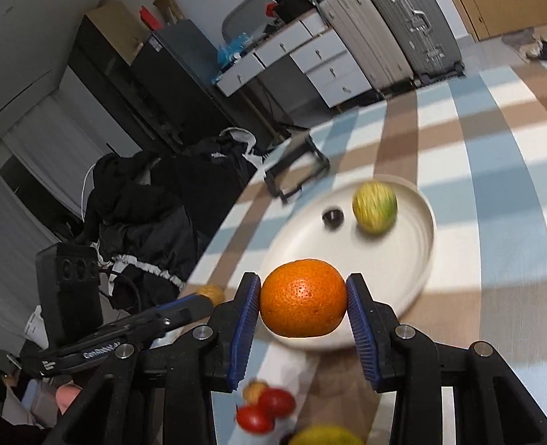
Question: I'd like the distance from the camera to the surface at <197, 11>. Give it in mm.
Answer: approx. 1811 mm

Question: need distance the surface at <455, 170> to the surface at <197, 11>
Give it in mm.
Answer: approx. 2602 mm

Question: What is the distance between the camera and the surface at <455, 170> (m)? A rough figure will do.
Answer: approx. 0.24 m

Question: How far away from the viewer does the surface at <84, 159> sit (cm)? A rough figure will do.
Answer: approx. 284 cm

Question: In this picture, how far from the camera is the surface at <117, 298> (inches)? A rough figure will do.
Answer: approx. 32 in

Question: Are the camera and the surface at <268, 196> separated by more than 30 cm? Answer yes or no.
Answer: yes

